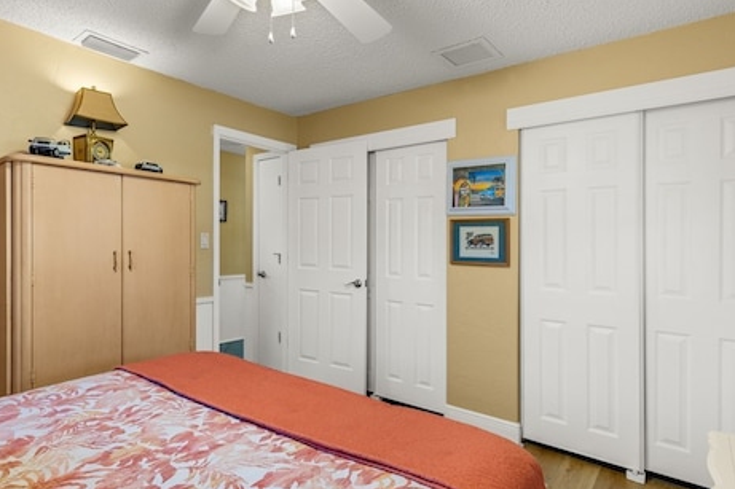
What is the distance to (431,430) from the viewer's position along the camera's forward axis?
141cm

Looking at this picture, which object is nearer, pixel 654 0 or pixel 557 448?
pixel 654 0

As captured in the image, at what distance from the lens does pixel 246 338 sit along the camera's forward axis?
461 centimetres

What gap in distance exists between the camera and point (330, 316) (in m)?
3.72

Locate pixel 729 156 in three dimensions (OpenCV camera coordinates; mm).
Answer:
(1769, -429, 2477)

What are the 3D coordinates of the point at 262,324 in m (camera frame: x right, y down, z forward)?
(-1.04, 0.78, 4.29)

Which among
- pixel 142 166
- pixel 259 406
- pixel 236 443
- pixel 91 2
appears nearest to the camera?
pixel 236 443

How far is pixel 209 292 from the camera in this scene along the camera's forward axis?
10.5 ft

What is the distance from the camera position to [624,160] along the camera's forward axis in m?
2.71

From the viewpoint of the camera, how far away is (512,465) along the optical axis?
1.27 metres

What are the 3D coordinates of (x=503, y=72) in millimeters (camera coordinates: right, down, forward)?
(853, -1109, 3073)

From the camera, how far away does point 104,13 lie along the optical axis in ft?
7.05

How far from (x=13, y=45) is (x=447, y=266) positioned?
9.58 ft

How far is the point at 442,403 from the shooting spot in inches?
131

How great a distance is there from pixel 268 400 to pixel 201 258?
72.4 inches

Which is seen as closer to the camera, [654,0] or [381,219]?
[654,0]

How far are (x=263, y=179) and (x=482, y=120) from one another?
214 centimetres

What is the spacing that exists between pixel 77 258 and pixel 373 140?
226 cm

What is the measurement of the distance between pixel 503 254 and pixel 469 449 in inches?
76.3

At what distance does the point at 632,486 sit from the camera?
2.55m

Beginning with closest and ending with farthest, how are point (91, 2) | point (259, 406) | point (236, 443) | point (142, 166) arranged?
1. point (236, 443)
2. point (259, 406)
3. point (91, 2)
4. point (142, 166)

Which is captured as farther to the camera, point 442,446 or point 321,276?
point 321,276

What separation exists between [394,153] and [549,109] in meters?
1.10
